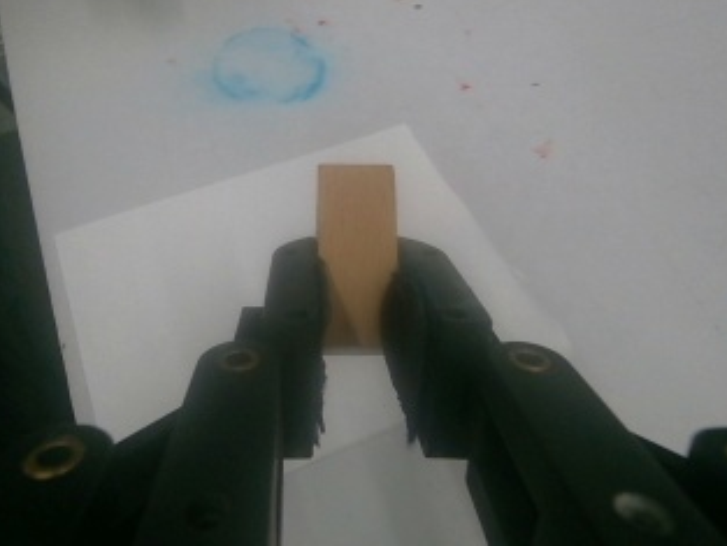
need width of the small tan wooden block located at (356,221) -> 1.5 centimetres
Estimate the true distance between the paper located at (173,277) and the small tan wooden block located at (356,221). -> 9.7 centimetres
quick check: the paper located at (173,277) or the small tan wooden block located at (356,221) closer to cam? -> the small tan wooden block
